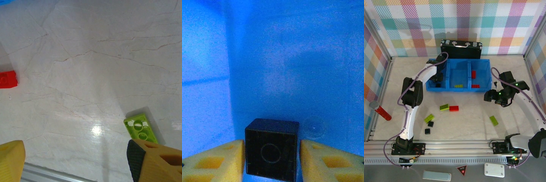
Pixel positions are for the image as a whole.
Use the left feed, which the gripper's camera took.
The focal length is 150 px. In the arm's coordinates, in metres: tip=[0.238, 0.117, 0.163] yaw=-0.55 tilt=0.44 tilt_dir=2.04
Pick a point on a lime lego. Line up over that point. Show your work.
Lime lego: at (140, 128)
Where the gripper would land: (112, 92)
Offset right in the picture ≈ 0.045 m
Offset up in the picture ≈ -0.049 m
Picture right, in the arm's axes = (cos(yaw), sin(yaw)) = (cos(-0.55), sin(-0.55)) = (0.853, -0.523)
Picture up, in the arm's axes = (-sin(yaw), cos(yaw)) = (0.523, 0.853)
Move = offset right × picture right + offset up × picture up = 0.045 × (0.853, -0.523) + (-0.049) × (0.523, 0.853) = (0.013, -0.065) m
Target = tip + move = (0.238, 0.117) + (0.013, -0.065) = (0.251, 0.052) m
Distance to move = √(0.013² + (-0.065)²) = 0.066 m
Lined up before the move (within 0.02 m)? 0.066 ≥ 0.02, so no
